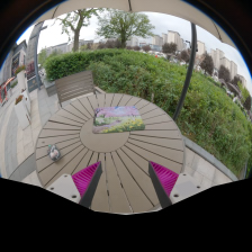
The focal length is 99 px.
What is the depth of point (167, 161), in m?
0.370
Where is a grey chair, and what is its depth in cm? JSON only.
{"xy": [74, 83], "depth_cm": 99.9}
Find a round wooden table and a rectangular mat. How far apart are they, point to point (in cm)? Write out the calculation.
Round wooden table: pixel (141, 141), depth ≈ 44.6 cm
Rectangular mat: pixel (118, 118), depth ≈ 54.4 cm
Gap across the image ≈ 15.6 cm
Depth gap = 54.4 - 44.6 = 9.8 cm
Total distance = √(gap across the image² + depth gap²) = √(15.6² + 9.8²) = 18.4 cm
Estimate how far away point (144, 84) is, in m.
1.888
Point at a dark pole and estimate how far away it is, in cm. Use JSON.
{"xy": [187, 77], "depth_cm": 68.7}
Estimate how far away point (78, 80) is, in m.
1.010
